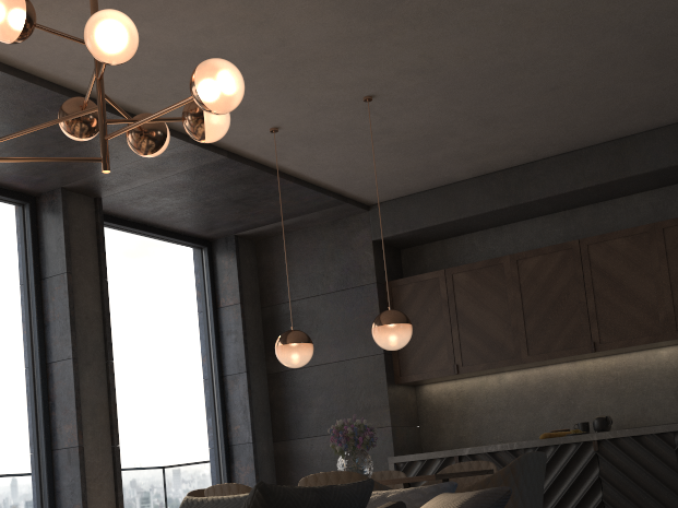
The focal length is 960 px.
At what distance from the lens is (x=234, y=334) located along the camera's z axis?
8297 millimetres

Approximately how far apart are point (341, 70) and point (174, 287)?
3.16 metres

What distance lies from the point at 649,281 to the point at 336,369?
2654 mm

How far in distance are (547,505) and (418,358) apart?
1.65m

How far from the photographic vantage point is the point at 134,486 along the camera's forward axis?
7.19 m

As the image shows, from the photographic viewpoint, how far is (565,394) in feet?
24.6

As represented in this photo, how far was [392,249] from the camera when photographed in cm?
837

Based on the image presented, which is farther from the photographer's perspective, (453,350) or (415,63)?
(453,350)

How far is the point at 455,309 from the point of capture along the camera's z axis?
304 inches

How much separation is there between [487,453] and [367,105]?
2.78 meters

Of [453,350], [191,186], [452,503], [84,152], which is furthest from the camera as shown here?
[453,350]

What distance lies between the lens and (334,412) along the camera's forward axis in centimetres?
803

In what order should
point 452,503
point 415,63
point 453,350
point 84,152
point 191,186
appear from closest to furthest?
point 452,503
point 415,63
point 84,152
point 191,186
point 453,350

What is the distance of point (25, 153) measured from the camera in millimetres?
6212

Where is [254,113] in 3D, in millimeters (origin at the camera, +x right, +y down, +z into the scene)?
(-508, -845, 6045)

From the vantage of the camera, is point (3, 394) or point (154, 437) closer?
point (3, 394)

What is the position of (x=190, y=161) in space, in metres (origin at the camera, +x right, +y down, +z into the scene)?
(-0.99, -0.61, 6.61)

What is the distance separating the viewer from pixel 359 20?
502cm

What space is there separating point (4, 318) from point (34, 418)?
0.70 metres

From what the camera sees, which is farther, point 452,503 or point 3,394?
point 3,394

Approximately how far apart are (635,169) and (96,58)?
453 cm

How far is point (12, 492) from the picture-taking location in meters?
6.27

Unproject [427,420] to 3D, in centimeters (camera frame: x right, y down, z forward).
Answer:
(75, 141, 809)
